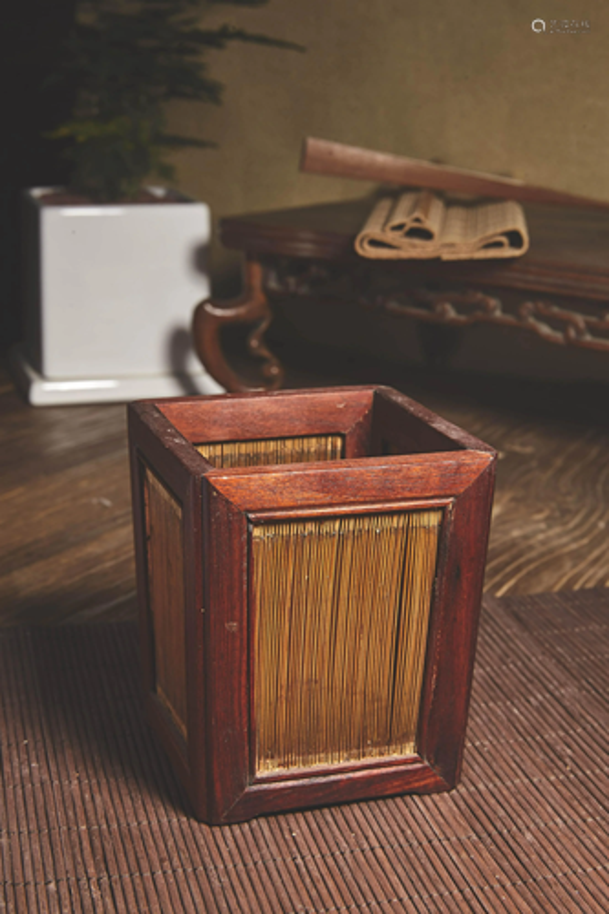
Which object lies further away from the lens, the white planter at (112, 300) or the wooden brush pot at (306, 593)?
white planter

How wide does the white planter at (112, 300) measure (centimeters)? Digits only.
12

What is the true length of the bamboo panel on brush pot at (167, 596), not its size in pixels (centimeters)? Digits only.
11

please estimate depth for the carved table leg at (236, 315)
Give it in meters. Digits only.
1.04

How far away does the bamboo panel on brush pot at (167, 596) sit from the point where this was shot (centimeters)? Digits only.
63

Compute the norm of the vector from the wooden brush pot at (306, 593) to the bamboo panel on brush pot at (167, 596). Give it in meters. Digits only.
0.07

